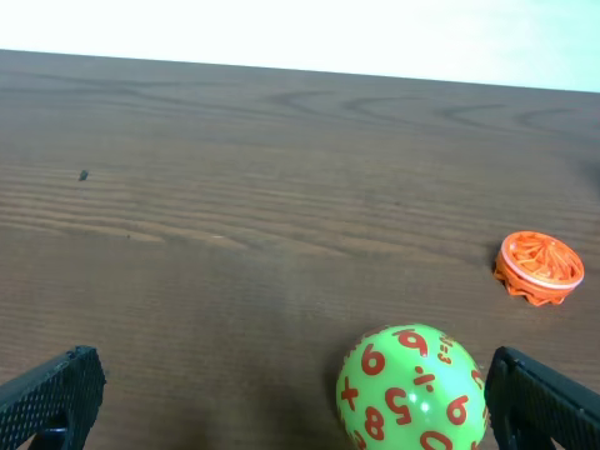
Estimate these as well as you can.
- Does the right side of the frame lie nearer to the orange toy located at <539, 264> than the left side does?
- Yes
- A list sorted from nearest to farthest from the camera puts the green ball located at <411, 383> before the orange toy located at <539, 264>. Is that order wrong or correct?
- Correct
- If I tell someone standing where the camera is to look right of the orange toy located at <539, 264> to find the green ball located at <411, 383>, is that correct advice?
- No
